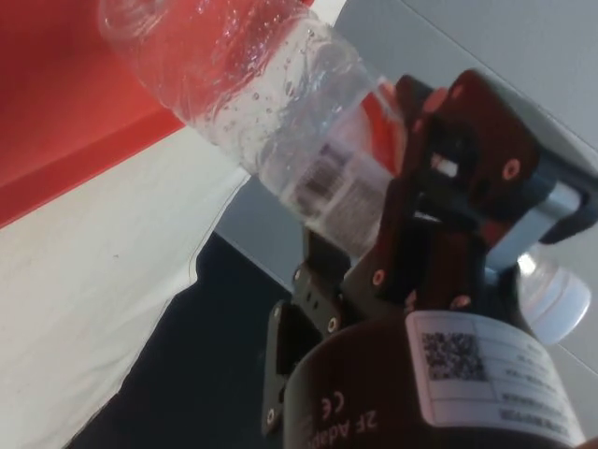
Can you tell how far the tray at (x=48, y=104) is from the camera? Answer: Roughly 0.250 m from the viewpoint.
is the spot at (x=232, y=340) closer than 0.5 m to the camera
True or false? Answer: false
